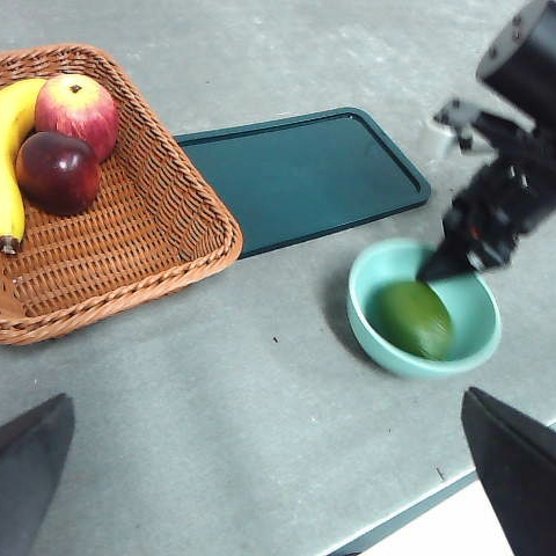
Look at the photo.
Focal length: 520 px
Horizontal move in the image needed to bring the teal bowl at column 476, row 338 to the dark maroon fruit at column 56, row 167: left.
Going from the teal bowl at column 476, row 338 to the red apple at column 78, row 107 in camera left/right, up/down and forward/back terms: 12.8 in to the left, 7.5 in up and 0.1 in back.
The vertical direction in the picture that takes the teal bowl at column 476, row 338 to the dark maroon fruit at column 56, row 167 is up.
